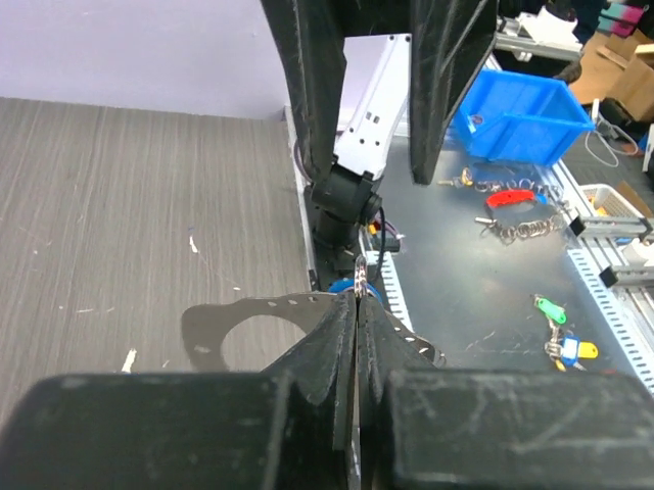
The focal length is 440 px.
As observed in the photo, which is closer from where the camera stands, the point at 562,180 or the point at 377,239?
the point at 377,239

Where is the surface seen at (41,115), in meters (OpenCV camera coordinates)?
(-0.434, -0.197, 0.705)

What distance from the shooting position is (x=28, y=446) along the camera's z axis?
33 mm

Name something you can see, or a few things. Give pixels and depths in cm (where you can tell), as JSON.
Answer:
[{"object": "blue bin", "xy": [516, 114]}, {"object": "keyring", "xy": [361, 278]}, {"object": "metal bench", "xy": [480, 286], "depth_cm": 65.7}]

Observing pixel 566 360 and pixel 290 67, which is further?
pixel 566 360

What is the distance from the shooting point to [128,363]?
0.496m

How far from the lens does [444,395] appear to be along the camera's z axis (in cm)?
3.3

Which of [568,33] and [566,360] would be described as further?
[568,33]

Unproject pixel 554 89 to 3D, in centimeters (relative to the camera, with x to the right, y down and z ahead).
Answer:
(48.2, -33.1, 89.8)

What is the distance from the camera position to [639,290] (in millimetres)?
725

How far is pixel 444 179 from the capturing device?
0.798 metres

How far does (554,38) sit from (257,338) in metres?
1.265

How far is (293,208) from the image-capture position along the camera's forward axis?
684mm

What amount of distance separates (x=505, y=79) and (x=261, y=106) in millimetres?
492

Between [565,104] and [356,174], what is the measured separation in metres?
0.607

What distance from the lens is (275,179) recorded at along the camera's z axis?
71.7cm

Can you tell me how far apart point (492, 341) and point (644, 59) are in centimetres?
325.7

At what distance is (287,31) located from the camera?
0.500 ft
